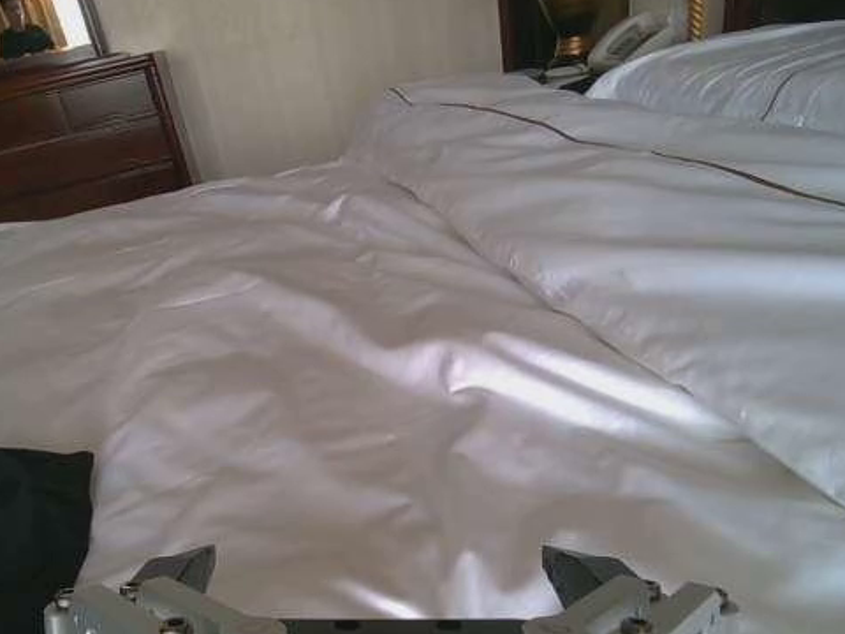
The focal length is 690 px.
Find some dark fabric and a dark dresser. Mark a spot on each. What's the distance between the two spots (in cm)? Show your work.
Dark fabric: pixel (32, 39), depth ≈ 294.5 cm
Dark dresser: pixel (41, 145), depth ≈ 275.1 cm
Offset across the image ≈ 54.7 cm
Depth offset = 294.5 - 275.1 = 19.4 cm
Distance = √(offset across the image² + depth offset²) = √(54.7² + 19.4²) = 58.0 cm
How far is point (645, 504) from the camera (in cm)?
40.0
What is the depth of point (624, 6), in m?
2.134
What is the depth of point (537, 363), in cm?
53.7
